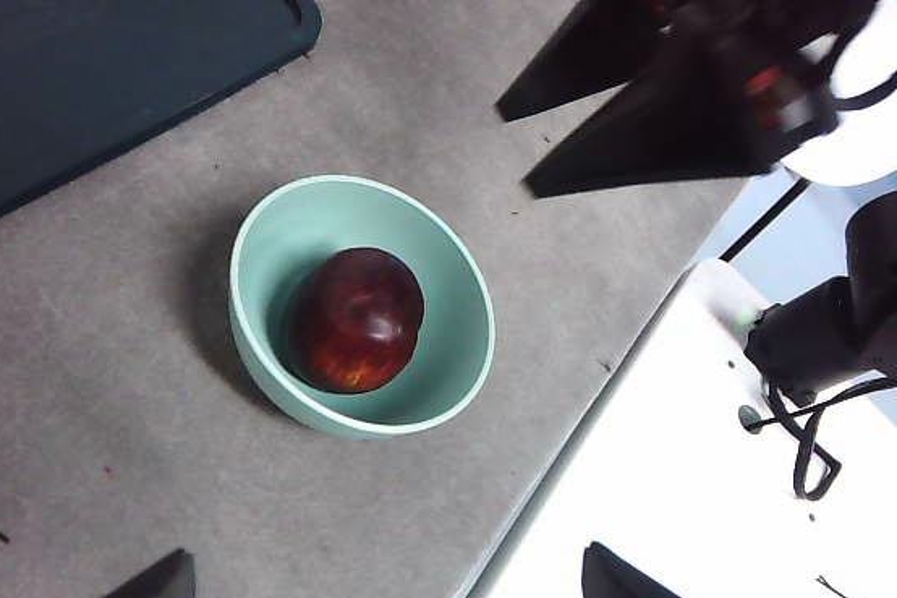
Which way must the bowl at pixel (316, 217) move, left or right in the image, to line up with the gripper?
Right.
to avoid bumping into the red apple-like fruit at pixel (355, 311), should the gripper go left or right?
Right.
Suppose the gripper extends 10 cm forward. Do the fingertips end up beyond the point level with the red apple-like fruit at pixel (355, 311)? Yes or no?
No.
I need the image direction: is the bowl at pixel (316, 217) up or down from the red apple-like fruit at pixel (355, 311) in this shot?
Up.
